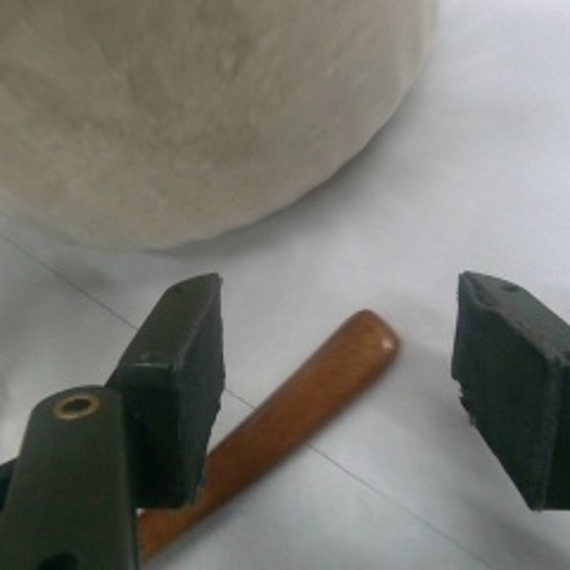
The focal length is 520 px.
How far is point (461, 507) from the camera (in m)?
0.112
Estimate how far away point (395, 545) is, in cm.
11.2
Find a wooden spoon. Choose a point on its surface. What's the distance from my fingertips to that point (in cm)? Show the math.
Where the fingertips would meet: pixel (334, 314), depth ≈ 11.2 cm
Wooden spoon: pixel (271, 421), depth ≈ 12.7 cm
Ahead = object depth − fingertip depth = 12.7 − 11.2 = 1.5 cm
Right of the fingertips ≈ -1.4 cm
Down from the fingertips ≈ 2.7 cm
Straight-line distance = √(ahead² + right² + down²) = √(1.5² + (-1.4)² + 2.7²) = 3.4 cm
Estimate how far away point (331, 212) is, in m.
0.159
